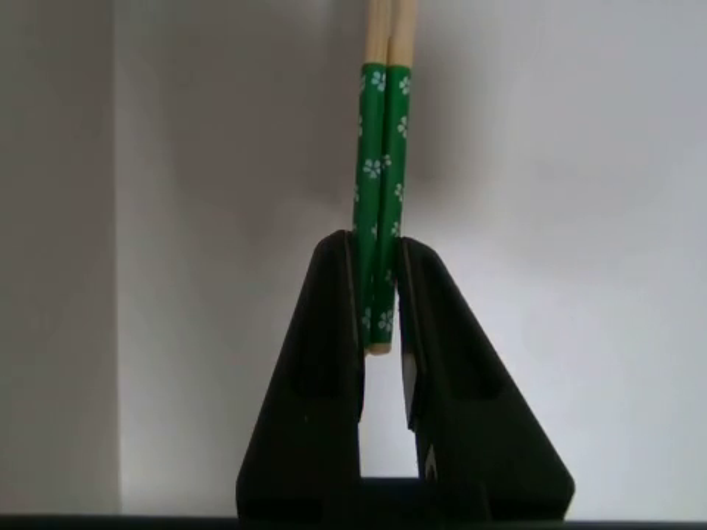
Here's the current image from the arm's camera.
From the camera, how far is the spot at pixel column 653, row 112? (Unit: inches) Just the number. 6.3
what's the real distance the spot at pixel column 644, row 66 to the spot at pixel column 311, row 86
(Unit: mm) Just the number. 108
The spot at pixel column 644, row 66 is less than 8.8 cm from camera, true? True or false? false
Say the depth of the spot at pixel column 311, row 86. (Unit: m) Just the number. 0.157
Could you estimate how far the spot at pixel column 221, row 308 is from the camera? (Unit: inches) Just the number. 7.0
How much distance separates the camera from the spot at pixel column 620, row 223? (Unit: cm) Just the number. 17.1
